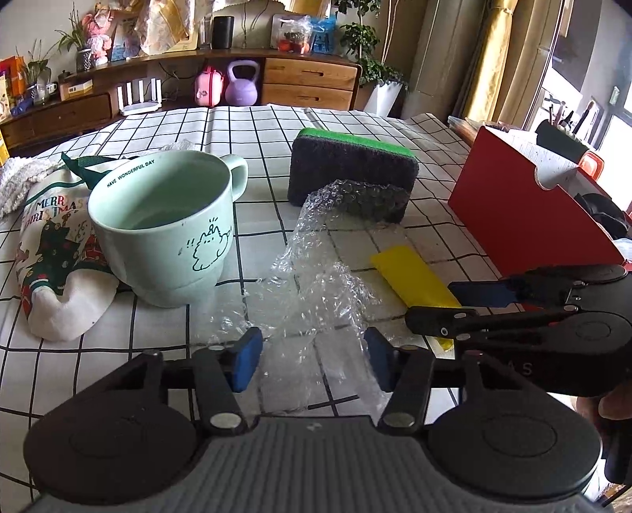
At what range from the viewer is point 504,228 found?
0.816 feet

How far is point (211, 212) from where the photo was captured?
0.454ft

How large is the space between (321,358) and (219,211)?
10.2 cm

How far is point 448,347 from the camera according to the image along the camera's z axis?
18.0 centimetres

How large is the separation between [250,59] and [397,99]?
0.98 meters

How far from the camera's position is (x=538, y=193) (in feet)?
0.67

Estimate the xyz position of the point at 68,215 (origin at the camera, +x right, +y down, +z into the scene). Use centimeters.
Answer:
(-19.2, -3.7, 17.1)

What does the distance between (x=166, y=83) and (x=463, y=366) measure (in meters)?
1.98

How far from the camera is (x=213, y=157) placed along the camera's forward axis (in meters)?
0.17

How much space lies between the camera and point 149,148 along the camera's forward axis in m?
0.33

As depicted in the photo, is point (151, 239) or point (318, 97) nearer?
point (151, 239)

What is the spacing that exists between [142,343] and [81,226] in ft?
0.34

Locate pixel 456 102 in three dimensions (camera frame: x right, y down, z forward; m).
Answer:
(0.878, -0.983, 1.466)

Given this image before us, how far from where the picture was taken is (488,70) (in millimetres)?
1159

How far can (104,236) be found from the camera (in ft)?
0.39

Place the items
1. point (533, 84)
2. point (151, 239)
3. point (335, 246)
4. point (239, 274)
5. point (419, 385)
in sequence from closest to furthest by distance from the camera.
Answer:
point (419, 385)
point (151, 239)
point (239, 274)
point (335, 246)
point (533, 84)

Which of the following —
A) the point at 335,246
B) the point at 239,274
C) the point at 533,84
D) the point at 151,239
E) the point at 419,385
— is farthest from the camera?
the point at 533,84

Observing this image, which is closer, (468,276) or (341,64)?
(468,276)

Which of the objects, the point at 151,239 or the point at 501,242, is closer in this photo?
the point at 151,239

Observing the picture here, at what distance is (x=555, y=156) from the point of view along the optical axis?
30.8 cm

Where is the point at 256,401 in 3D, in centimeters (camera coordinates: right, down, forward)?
(-3.0, 7.5, 14.5)

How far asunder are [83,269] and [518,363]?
0.786ft

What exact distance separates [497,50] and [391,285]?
68.93 inches
